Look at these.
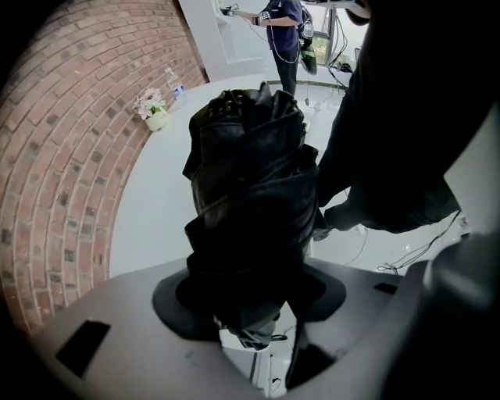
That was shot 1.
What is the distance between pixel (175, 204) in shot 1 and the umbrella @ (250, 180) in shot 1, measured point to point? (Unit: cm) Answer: 30.3 cm
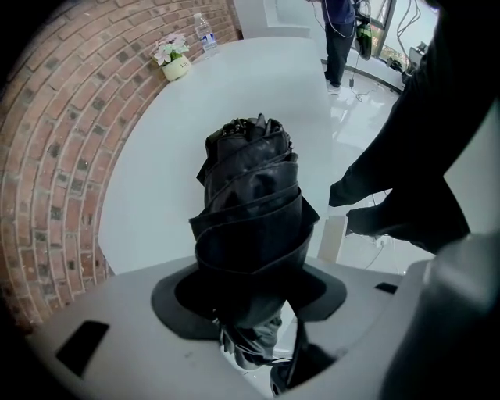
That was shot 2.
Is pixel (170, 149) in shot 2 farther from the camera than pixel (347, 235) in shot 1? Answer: no
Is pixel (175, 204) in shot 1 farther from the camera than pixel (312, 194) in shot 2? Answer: yes
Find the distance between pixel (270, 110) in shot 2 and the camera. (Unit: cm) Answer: 18.0 cm
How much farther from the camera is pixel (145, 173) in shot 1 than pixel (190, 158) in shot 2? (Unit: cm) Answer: 17.7 cm
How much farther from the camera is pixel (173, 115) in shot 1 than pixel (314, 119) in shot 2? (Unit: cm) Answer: 33.1 cm
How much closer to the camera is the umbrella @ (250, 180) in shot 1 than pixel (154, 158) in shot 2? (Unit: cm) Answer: 14.5 cm
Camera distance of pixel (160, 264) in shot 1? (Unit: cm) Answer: 23.4 cm
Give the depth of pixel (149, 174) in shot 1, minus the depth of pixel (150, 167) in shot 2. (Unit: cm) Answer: 14.4 cm
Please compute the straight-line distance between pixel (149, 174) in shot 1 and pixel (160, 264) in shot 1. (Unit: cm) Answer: 32.7 cm
